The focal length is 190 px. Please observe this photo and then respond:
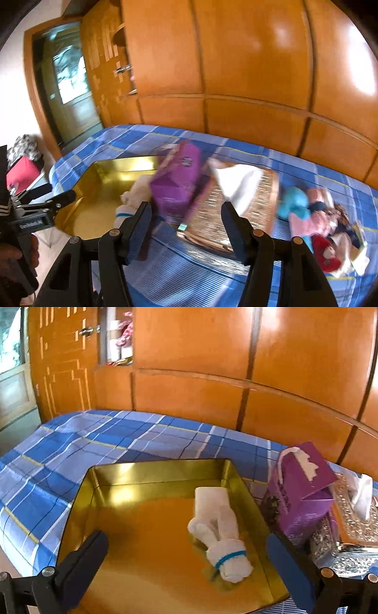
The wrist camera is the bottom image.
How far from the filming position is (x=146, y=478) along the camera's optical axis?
0.36 m

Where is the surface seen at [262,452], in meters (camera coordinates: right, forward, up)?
(0.198, 0.485, 0.023)

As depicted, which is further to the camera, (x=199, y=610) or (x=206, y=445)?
(x=206, y=445)

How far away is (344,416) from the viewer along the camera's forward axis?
43.4 cm

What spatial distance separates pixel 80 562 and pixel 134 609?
0.574 ft

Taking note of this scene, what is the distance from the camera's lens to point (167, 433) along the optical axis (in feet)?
1.75

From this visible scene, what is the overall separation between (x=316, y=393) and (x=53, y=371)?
1.68 meters

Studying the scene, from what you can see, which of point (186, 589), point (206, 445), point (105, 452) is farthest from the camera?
point (206, 445)

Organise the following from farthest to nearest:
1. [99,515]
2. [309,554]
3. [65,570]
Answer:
[99,515]
[309,554]
[65,570]

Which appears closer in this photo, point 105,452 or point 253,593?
point 253,593

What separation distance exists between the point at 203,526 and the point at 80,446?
40.8cm

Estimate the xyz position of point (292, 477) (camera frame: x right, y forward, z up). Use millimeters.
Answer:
(136, 223, -21)

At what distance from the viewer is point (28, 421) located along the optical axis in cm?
219.6

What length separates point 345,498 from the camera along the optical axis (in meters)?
0.21

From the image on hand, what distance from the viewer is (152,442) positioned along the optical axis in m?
0.49

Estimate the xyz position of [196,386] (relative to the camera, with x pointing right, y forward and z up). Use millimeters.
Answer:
(24, 564, 231)

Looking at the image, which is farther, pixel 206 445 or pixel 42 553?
pixel 206 445

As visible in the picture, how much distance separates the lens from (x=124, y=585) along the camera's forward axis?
20.3 cm

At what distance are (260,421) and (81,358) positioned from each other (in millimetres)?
1202

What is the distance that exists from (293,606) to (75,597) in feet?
0.86

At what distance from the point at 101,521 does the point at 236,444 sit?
385mm

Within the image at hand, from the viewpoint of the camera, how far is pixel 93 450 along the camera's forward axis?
0.46 m

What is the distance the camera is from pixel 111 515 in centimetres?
29.9
